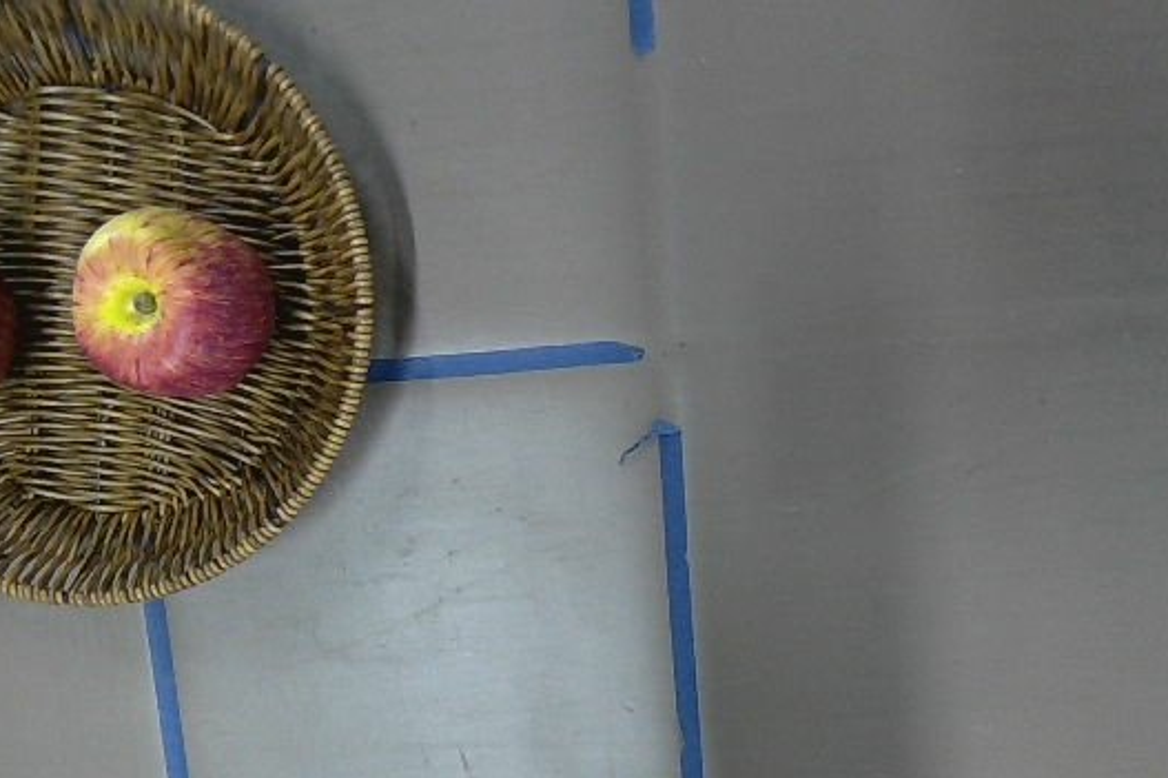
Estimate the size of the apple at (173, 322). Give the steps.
Real span ~ 7.0 cm
Endpoints: (173, 209), (173, 395)
Apparent span = 395 - 209 = 186 px
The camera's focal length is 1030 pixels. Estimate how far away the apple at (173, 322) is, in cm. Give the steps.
Distance from the camera = focal length * real span / apparent span = 1030 * 7.0 / 186 = 38.8 cm
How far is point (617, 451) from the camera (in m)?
0.444
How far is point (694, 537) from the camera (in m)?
0.448
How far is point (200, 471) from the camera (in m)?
0.444
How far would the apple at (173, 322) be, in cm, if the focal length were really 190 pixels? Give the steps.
Distance from the camera = focal length * real span / apparent span = 190 * 7.0 / 186 = 7.2 cm
